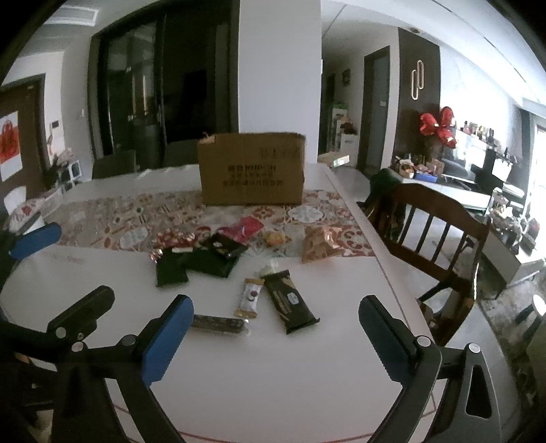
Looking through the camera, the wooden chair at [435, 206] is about 43.5 centimeters away.
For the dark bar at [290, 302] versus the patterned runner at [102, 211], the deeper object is the patterned runner.
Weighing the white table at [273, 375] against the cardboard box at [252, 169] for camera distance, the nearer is the white table.
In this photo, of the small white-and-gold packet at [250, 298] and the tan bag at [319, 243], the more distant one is the tan bag.
